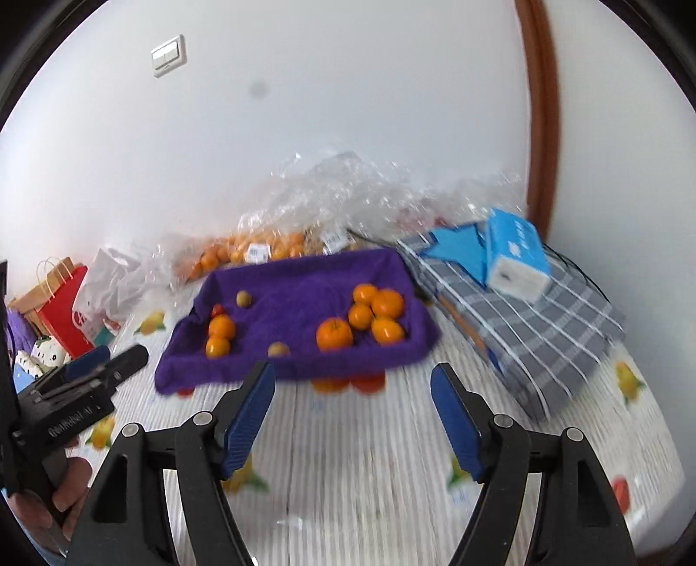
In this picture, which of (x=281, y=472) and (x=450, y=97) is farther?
(x=450, y=97)

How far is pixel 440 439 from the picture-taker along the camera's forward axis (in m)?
0.220

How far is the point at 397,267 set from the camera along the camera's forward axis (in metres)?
0.394

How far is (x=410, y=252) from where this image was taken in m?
0.383

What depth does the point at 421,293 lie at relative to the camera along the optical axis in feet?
1.282

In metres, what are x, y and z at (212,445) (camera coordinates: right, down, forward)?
(-0.042, 0.045, 0.062)

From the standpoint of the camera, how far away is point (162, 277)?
1.351ft

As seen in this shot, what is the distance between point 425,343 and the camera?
28.5 cm

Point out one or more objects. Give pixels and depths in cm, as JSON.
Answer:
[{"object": "blue box", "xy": [515, 261], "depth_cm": 29.6}, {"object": "grey checked cloth", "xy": [543, 331], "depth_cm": 27.7}, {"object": "purple towel", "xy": [300, 300], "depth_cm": 40.2}]

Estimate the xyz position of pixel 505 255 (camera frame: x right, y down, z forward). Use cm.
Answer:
(19.5, -5.2, 30.2)

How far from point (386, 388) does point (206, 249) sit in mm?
471

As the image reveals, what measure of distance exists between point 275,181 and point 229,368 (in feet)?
1.298

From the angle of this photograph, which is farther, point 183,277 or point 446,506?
point 183,277

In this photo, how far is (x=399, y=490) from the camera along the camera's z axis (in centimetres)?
18.6

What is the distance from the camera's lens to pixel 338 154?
1.611 feet

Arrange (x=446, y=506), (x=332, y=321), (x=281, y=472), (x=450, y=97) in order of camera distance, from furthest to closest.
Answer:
(x=450, y=97) → (x=332, y=321) → (x=281, y=472) → (x=446, y=506)

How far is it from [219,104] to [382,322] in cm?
53.2

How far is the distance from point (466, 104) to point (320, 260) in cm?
45.2
